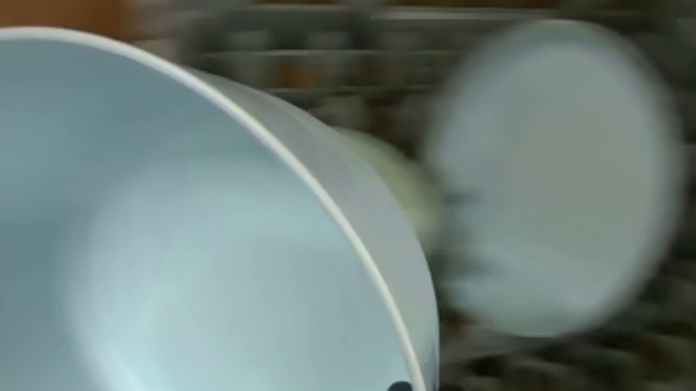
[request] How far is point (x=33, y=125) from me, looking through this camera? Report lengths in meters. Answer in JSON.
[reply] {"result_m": 0.130}
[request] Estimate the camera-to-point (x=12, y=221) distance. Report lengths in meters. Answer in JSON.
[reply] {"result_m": 0.143}
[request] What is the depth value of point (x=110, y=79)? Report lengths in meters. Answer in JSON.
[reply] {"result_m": 0.123}
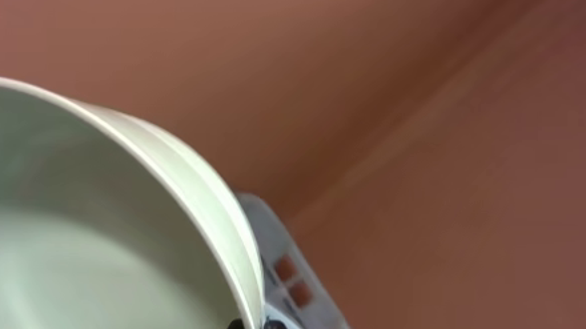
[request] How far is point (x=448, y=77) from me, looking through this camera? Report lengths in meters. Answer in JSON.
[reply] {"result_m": 0.536}
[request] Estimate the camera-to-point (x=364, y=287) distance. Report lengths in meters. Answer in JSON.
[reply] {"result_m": 0.570}
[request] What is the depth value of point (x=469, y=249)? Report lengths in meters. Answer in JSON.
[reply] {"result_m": 0.522}
